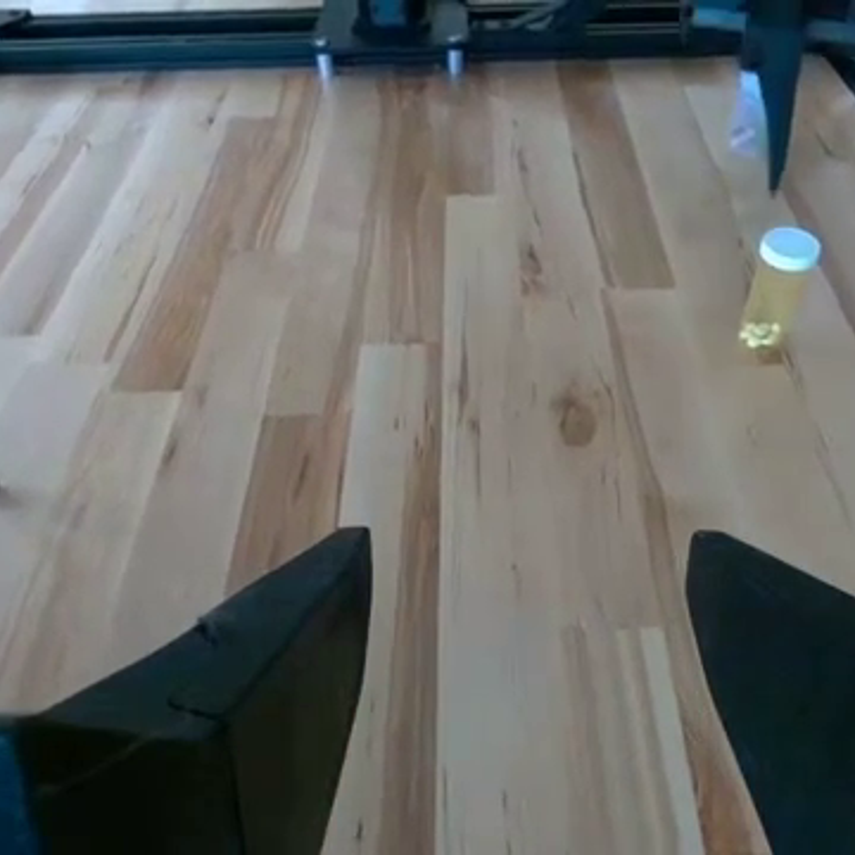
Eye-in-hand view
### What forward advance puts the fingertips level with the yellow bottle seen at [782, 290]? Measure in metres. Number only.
0.283

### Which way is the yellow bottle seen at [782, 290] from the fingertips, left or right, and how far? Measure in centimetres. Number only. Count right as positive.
14.0

